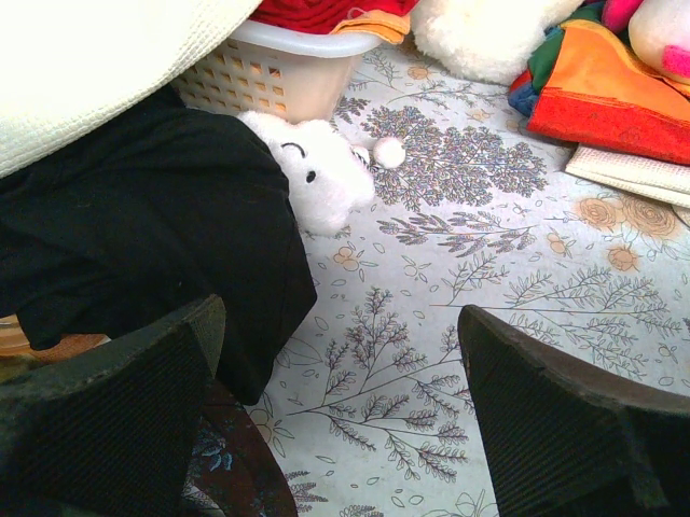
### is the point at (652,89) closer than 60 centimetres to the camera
Yes.

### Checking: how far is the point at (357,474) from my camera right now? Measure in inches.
Somewhere near 8.5 inches.

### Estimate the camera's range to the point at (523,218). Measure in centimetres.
Looks like 30.1 centimetres.

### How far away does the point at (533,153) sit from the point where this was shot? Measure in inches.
Around 13.1 inches.

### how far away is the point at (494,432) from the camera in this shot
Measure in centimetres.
Roughly 11.5 centimetres.

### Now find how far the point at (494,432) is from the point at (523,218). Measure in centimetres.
Roughly 22.1 centimetres.

